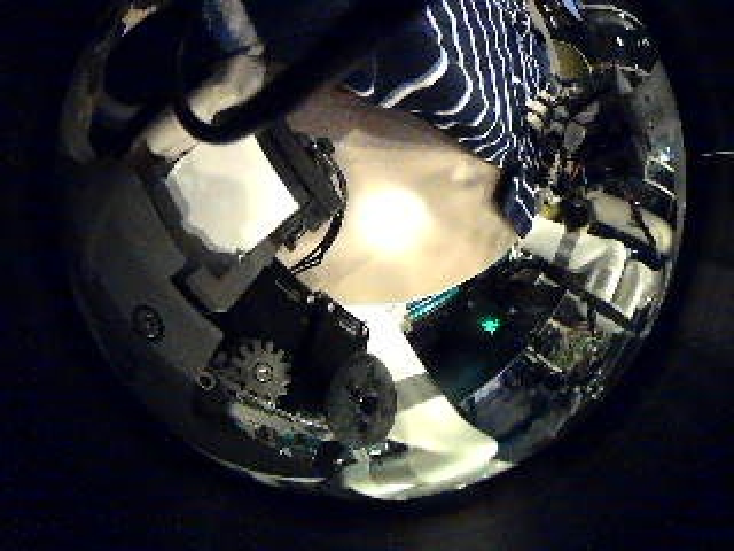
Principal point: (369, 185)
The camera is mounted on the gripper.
If you measured from the camera, would the point at (423, 228) or the point at (377, 320) be closer?
A: the point at (423, 228)
B: the point at (377, 320)
A

Find out if the point at (340, 283) is farther than 5.9 cm from the camera
A: No
B: Yes
B

Would the point at (455, 317) be farther from the viewpoint than the point at (322, 127)?
A: No
B: Yes
B

Is the point at (356, 154) nearer to the camera than the point at (439, 288), or the other way round?
A: the point at (439, 288)
B: the point at (356, 154)
B

